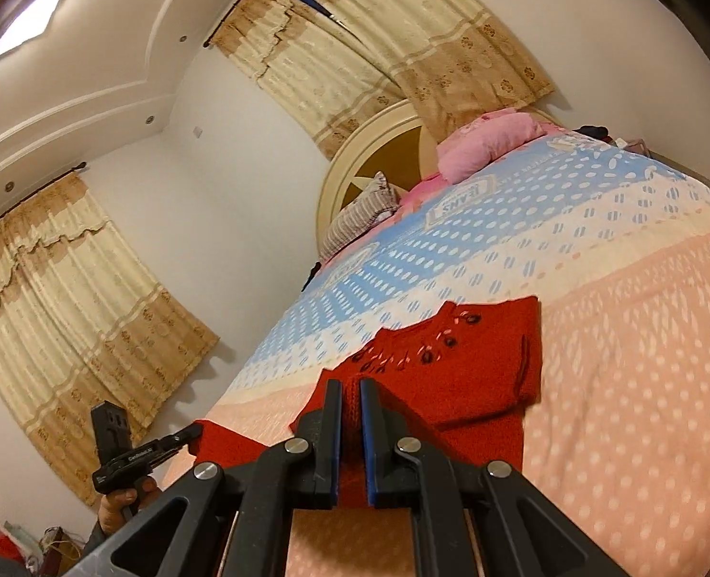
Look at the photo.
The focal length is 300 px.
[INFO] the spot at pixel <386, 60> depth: 1.34 m.
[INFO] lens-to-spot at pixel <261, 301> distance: 2.34 m.
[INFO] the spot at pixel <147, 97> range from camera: 1.70 m.
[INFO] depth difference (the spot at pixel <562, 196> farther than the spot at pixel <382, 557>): 0.32 m.
